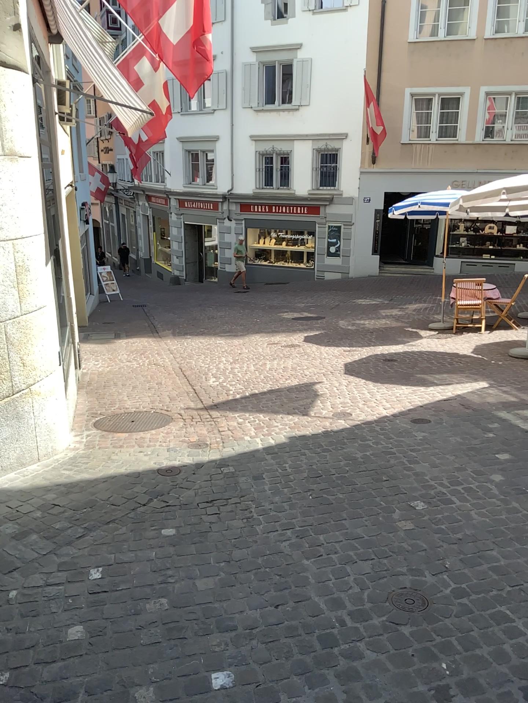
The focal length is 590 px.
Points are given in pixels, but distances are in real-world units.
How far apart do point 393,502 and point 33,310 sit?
8.88ft

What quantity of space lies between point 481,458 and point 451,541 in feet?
4.08

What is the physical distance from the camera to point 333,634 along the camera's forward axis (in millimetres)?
2410

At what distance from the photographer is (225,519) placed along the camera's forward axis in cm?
343

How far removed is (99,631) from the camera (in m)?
2.46

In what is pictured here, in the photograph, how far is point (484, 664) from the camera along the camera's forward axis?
2.19m

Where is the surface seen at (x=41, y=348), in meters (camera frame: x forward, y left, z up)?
(4.19, 1.60, 0.00)

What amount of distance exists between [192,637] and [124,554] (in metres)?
0.77

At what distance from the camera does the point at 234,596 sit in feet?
8.84

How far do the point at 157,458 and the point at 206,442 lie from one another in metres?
0.49

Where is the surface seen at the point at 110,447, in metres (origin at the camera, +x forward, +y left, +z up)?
(4.50, 1.19, -0.75)

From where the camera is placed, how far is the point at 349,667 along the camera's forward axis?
222cm

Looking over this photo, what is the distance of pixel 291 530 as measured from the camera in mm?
3285

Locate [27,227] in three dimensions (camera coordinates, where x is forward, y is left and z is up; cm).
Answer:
(385, 156, 80)

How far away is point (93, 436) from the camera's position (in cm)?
467

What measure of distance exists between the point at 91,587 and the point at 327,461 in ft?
6.50

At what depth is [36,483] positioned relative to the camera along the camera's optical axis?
3.80 m

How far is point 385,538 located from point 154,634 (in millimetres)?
1323
